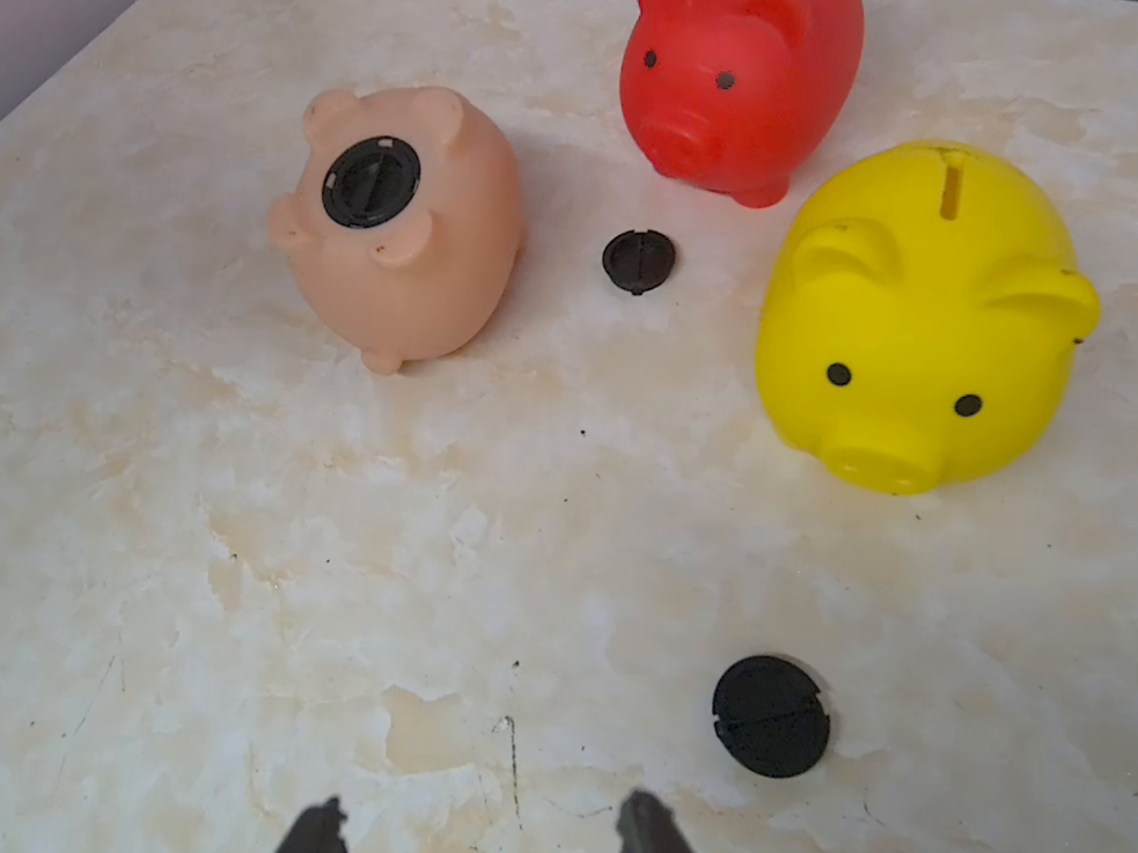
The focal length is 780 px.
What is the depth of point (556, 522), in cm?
33.1
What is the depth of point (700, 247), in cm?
39.4
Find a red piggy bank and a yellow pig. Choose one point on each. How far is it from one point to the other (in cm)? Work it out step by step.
Red piggy bank: at (741, 60), depth ≈ 33.0 cm
Yellow pig: at (934, 306), depth ≈ 23.4 cm
Gap in the image plane ≈ 11.1 cm
Depth gap = 33.0 − 23.4 = 9.6 cm
Straight-line distance = √(gap in the image plane² + depth gap²) = √(11.1² + 9.6²) = 14.7 cm
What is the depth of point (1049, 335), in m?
0.226
